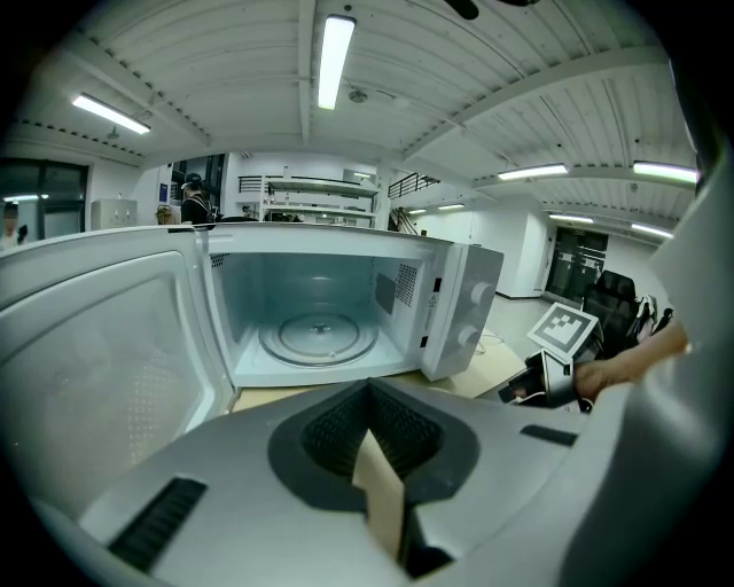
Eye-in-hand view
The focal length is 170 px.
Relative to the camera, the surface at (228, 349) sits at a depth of 210 mm.
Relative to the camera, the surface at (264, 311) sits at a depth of 398 mm.
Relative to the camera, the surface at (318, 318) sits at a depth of 419 mm.
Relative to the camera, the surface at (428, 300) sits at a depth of 270 mm.
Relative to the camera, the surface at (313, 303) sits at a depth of 473 mm.
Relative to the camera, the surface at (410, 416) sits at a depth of 65 mm.
